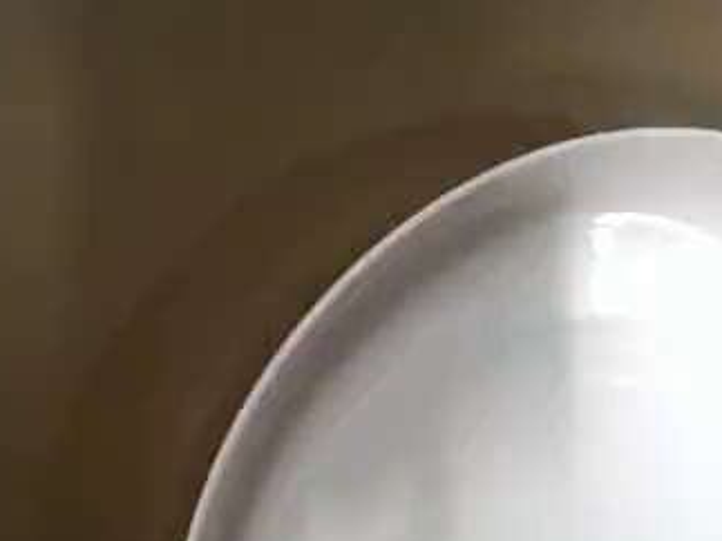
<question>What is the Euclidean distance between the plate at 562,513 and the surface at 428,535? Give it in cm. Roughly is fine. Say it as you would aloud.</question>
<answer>Three centimetres</answer>
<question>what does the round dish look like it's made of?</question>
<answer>Glazed ceramic, by the look of it</answer>
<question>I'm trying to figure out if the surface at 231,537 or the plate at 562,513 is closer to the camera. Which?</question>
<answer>The surface at 231,537</answer>
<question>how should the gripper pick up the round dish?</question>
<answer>Grip the rim gently, keep it level</answer>
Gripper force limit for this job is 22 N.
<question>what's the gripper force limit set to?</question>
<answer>The gripper force limit is 22 N.</answer>
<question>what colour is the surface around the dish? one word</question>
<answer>Brown</answer>
